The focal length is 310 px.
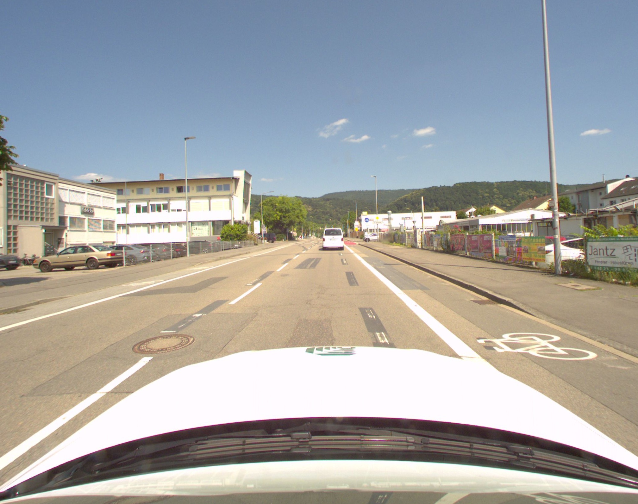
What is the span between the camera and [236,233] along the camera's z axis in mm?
48621

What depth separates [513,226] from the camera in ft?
199

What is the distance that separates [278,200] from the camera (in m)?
76.0

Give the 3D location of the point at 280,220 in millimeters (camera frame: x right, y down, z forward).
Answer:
(-9128, -7687, 73730)

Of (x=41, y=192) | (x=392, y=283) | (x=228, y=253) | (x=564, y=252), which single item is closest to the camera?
(x=392, y=283)

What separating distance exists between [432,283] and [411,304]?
8.75ft

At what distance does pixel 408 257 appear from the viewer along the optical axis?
54.5ft

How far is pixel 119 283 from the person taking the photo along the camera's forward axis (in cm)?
1210

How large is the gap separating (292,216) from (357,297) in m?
66.9

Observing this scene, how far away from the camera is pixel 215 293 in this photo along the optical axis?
27.6ft

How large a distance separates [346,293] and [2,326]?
23.1ft

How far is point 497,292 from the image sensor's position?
23.7 feet

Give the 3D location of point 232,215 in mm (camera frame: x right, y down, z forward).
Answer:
(-14230, -6053, 50385)

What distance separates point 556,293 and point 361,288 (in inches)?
175

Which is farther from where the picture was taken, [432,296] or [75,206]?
[75,206]

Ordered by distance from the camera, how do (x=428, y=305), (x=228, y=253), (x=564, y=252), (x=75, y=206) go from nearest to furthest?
(x=428, y=305)
(x=564, y=252)
(x=228, y=253)
(x=75, y=206)

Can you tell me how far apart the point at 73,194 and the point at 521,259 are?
143 ft

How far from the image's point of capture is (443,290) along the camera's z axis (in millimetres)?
8202

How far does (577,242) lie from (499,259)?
4.10m

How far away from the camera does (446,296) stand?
24.7 ft

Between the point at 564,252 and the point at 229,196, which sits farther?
the point at 229,196

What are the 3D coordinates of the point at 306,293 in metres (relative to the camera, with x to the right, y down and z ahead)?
(-0.32, 1.03, 7.94)

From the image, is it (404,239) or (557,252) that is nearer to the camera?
(557,252)
